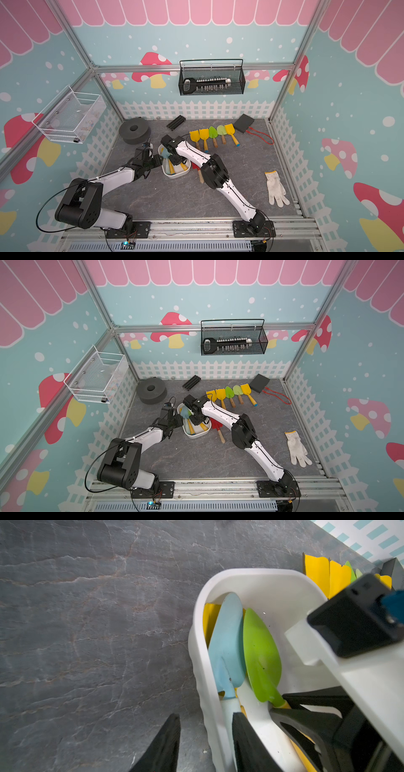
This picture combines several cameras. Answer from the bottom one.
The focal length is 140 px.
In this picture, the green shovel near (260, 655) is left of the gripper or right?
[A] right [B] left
A
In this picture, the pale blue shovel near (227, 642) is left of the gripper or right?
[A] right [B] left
A
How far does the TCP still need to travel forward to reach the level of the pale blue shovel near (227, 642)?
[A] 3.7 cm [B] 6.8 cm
B
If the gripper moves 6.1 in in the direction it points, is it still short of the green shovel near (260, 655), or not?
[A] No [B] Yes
A
